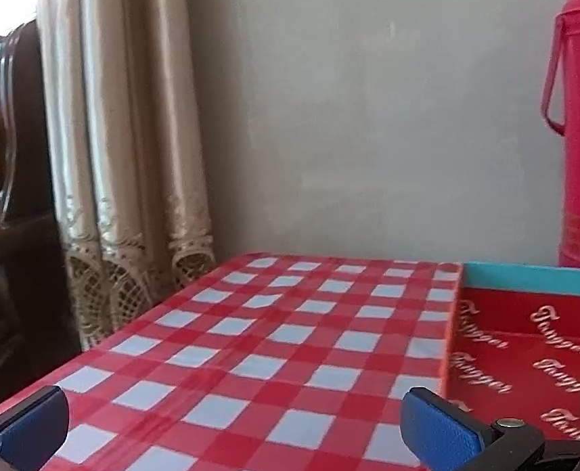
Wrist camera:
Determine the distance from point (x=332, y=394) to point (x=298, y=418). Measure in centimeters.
Roughly 3.5 centimeters.
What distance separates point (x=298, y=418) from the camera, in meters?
That's 0.280 meters.
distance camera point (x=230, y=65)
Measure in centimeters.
Roughly 67.2 centimeters from the viewpoint.
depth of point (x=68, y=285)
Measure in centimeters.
Point (x=68, y=285) sits about 69.7 centimeters away.
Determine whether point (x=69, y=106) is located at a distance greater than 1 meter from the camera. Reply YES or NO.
NO
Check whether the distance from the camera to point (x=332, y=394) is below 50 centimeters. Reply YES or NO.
YES
